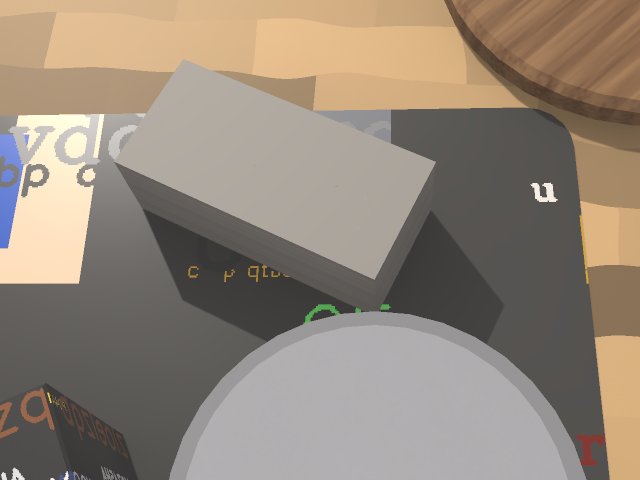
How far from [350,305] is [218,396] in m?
0.123

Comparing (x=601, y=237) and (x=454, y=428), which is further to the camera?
(x=601, y=237)

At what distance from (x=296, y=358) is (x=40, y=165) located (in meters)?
0.184

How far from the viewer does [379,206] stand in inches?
9.86

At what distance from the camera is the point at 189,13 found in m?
0.326

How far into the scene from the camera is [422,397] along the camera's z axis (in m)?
0.150

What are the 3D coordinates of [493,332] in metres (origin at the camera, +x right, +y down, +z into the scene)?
(0.055, 0.029, 0.267)

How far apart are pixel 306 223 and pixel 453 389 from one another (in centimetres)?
10.8

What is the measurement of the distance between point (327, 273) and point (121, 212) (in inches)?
3.23

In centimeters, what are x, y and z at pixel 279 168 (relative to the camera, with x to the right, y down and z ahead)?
(-1.2, -2.2, 25.8)

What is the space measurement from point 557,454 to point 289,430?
46mm

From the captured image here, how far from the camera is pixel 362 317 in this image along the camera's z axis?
15.9cm

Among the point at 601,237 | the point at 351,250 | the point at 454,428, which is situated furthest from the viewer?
the point at 601,237

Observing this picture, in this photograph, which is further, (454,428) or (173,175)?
(173,175)

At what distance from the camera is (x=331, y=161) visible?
0.845ft

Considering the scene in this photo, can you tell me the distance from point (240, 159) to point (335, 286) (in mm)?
49

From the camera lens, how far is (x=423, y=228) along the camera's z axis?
28.3 cm

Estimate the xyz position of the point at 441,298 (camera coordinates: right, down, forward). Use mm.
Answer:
(39, 19, 272)

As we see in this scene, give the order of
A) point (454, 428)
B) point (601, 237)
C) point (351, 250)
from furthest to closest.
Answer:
point (601, 237) → point (351, 250) → point (454, 428)

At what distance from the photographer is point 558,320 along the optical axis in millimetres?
267

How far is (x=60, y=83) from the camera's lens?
0.317m

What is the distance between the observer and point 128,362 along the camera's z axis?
0.271 metres

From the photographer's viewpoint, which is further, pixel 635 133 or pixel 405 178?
pixel 635 133
